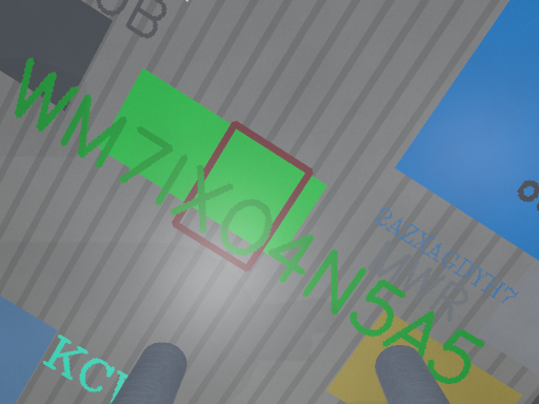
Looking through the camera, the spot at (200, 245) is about 6.0in away.
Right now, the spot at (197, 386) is 2.4in from the gripper tips.
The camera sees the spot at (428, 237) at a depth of 5.8in.
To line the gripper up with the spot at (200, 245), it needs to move 1.2in left.
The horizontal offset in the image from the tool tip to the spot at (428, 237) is 2.1in right.
